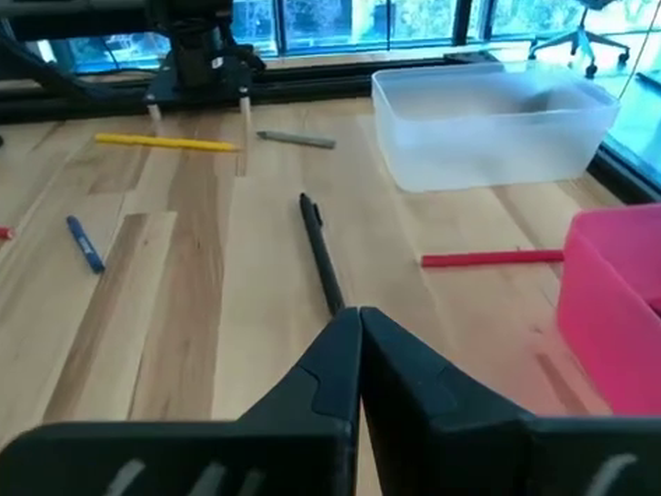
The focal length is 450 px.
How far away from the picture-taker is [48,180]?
41.5 cm

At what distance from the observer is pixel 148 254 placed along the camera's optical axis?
32.9cm

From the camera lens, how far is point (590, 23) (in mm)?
3138

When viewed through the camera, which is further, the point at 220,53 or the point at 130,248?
the point at 220,53

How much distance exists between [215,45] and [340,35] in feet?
9.982

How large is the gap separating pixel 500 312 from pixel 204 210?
23.9 centimetres

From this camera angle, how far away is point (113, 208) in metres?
0.377

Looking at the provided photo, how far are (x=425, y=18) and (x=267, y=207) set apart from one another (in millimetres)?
3262

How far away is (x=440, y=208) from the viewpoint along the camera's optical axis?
367mm

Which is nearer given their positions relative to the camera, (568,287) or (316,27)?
(568,287)

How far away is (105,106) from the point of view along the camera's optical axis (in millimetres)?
523

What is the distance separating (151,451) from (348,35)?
3.587 metres

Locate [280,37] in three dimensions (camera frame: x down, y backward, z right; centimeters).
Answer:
(-153.6, -327.5, -36.9)

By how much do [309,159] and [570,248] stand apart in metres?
0.258

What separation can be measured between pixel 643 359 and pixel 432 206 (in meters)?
0.199

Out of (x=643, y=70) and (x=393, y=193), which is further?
(x=643, y=70)

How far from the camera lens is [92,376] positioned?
24.7 cm

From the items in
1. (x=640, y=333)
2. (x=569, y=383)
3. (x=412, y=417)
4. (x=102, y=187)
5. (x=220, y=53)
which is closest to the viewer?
(x=412, y=417)

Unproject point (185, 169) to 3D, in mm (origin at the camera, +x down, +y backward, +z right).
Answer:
(-74, -426, -138)

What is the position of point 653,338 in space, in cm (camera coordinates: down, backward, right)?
(3.7, -18.7, 13.2)

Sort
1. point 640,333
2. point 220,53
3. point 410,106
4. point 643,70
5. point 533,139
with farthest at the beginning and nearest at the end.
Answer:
point 643,70, point 220,53, point 410,106, point 533,139, point 640,333

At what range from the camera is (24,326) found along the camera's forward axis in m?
0.276

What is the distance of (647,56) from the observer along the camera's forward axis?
121.16 inches
